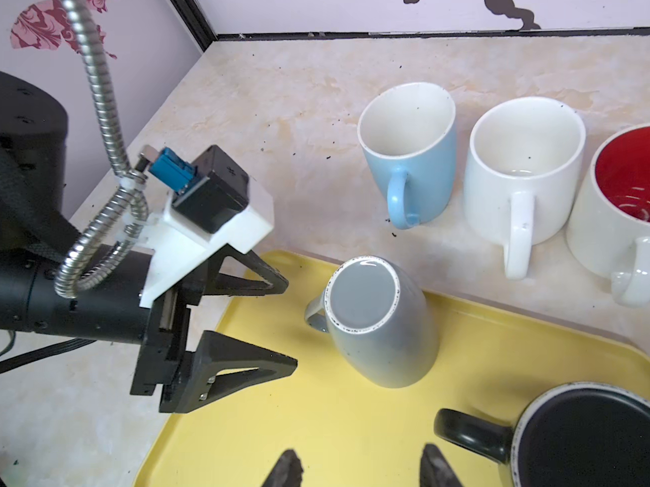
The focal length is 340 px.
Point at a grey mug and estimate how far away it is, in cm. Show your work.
Location: (372, 311)
Endpoints: (345, 359), (415, 284)
Size in the image = sqrt((415 - 345)**2 + (359 - 284)**2) = 103 px
Real size ~ 6.8 cm
Distance from the camera = focal length * real size / size in the image = 340 * 6.8 / 103 = 22.4 cm
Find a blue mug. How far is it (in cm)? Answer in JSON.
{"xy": [406, 123], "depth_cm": 32.0}
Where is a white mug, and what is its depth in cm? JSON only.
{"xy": [526, 144], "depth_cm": 29.5}
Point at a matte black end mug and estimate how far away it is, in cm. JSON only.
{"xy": [613, 480], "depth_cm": 15.3}
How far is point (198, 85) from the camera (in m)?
0.625
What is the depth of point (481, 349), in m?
0.283
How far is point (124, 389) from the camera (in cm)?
37.6
